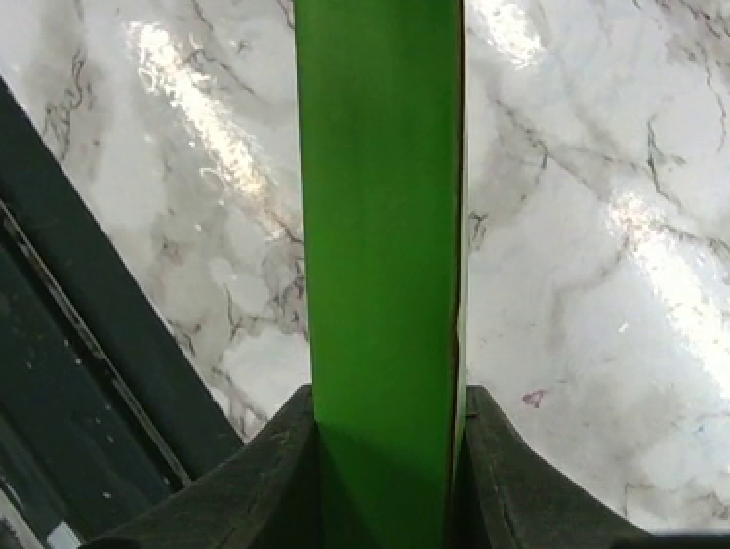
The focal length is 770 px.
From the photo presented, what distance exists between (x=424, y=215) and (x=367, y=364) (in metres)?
0.025

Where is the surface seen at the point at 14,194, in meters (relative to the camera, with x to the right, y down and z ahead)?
(-0.139, -0.032, 0.316)

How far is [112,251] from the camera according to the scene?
0.311 meters

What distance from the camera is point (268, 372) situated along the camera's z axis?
305mm

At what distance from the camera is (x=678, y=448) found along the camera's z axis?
0.283 m

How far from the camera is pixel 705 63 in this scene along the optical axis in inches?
10.47

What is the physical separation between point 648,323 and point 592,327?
2.1 centimetres

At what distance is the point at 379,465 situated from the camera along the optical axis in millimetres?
120

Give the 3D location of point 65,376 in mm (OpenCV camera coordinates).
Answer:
(-122, 42, 321)

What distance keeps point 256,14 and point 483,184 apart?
0.104 metres

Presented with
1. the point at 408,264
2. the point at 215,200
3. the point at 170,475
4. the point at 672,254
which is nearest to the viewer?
the point at 408,264

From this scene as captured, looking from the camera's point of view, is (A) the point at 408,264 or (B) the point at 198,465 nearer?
(A) the point at 408,264

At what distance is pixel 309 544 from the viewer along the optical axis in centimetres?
10.6

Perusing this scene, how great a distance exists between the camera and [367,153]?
4.50 inches

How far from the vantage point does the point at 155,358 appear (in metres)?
0.315

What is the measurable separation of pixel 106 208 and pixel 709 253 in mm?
230

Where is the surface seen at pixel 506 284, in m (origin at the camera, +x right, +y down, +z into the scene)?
(0.053, 0.004, 0.286)

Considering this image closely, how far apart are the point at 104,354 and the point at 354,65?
24.0 cm

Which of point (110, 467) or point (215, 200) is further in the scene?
point (110, 467)

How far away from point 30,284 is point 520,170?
0.657 feet

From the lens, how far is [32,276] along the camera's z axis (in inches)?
12.57

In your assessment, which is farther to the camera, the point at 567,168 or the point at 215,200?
the point at 215,200

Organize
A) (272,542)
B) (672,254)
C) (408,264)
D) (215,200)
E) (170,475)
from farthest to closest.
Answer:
1. (170,475)
2. (215,200)
3. (672,254)
4. (408,264)
5. (272,542)
